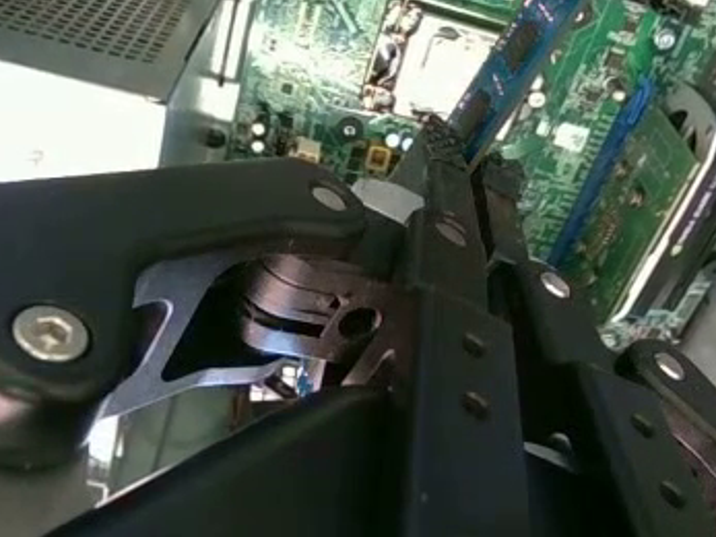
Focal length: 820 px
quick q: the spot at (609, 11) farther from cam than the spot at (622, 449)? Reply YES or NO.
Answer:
YES
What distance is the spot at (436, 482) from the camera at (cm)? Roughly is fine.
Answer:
The spot at (436, 482) appears at a camera distance of 7 cm.
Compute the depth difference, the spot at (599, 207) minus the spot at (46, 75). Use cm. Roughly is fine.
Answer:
The distance from the camera to the spot at (599, 207) exceeds that to the spot at (46, 75) by 16 cm.
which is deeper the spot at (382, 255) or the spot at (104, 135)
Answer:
As for the spot at (382, 255) and the spot at (104, 135), the farther away is the spot at (104, 135).
